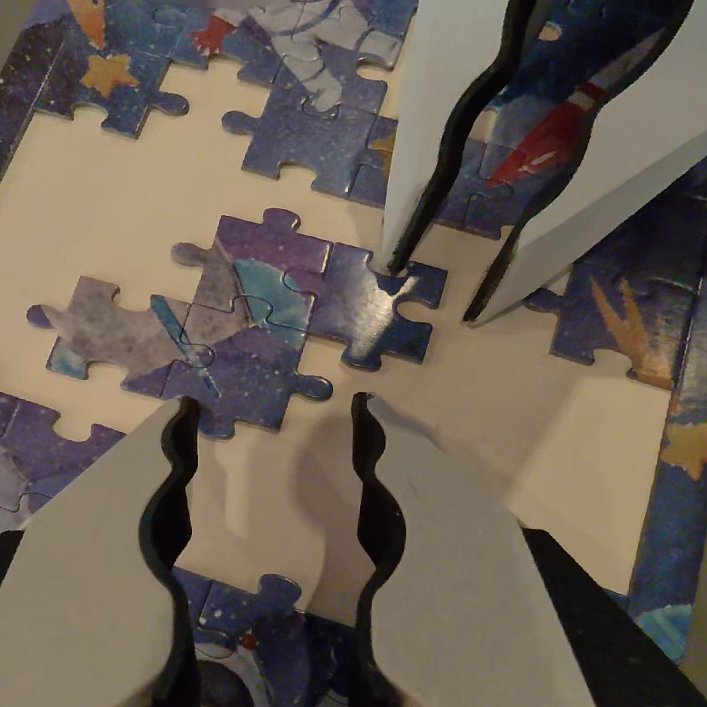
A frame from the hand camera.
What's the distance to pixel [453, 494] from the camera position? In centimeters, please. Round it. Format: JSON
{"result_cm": 10}
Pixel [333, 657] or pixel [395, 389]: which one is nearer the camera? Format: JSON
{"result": "pixel [333, 657]"}
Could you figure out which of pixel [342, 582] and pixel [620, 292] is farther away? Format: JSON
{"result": "pixel [620, 292]"}
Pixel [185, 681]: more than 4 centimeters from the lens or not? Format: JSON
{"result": true}
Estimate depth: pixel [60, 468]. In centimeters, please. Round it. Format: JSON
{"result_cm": 14}
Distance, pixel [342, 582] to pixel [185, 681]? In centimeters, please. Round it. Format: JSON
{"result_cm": 8}
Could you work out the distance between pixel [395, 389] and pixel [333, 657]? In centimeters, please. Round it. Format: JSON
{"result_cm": 7}
